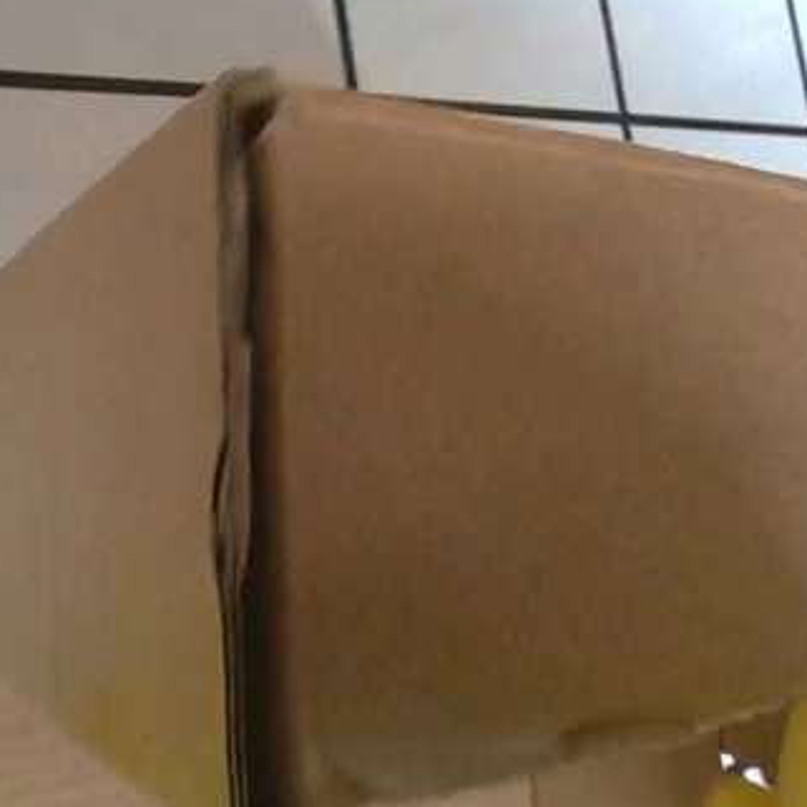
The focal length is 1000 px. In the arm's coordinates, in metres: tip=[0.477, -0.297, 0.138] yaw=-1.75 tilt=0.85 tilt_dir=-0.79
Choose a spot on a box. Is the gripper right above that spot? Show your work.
Box: at (393, 448)
Where the gripper would land: (367, 739)
Error right in the image ≈ -0.014 m, ignoring height (the point only appears right of the landing spot because of the viewpoint)
Error up in the image ≈ 0.024 m
Image right, in the arm's axes = (cos(yaw), sin(yaw)) = (cos(-1.75), sin(-1.75)) = (-0.178, -0.984)
Image up, in the arm's axes = (-sin(yaw), cos(yaw)) = (0.984, -0.178)
Move = error right × image right + error up × image up = -0.014 × (-0.178, -0.984) + 0.024 × (0.984, -0.178) = (0.026, 0.010) m
New position = tip + move = (0.477, -0.297) + (0.026, 0.010) = (0.503, -0.287) m
Distance to move = √(0.026² + 0.010²) = 0.028 m
Lined up (within 0.02 m)? 0.028 ≥ 0.02, so no
